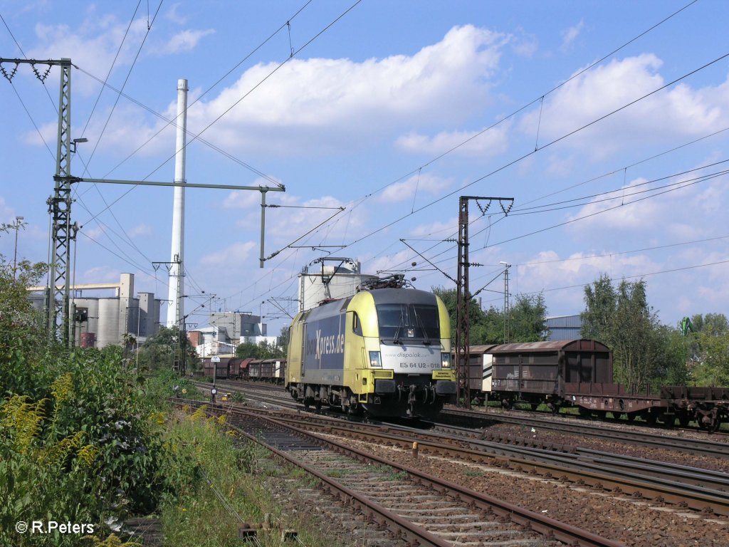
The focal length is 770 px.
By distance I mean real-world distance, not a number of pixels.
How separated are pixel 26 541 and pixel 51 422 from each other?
2653 millimetres

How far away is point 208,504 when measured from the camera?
8.66 meters

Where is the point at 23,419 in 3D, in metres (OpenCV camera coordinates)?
(-3.13, 1.34, 7.05)

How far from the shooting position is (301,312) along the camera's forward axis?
30.7 metres

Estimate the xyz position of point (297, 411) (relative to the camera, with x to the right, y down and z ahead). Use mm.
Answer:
(-2515, 5149, 28766)

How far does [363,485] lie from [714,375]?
112 ft

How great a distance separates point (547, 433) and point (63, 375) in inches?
537

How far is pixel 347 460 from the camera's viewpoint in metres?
14.0

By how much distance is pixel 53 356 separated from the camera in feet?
37.0

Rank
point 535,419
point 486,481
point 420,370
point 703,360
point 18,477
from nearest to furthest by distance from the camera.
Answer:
point 18,477 → point 486,481 → point 420,370 → point 535,419 → point 703,360

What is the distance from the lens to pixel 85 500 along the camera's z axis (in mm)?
6707

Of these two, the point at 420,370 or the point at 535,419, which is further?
the point at 535,419

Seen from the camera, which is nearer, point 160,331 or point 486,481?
point 486,481

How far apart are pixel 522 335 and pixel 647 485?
63574 millimetres

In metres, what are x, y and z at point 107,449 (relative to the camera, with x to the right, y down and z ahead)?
(-2.72, 1.86, 8.15)

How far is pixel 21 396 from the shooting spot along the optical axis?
26.0 feet

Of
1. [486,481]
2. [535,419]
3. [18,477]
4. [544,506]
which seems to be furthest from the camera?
[535,419]

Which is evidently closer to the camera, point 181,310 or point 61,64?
point 61,64

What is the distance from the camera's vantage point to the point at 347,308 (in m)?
21.6

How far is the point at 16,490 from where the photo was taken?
5.91 meters

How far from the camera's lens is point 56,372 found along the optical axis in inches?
364

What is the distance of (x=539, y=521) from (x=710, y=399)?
15.9 m

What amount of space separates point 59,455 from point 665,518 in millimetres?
6607
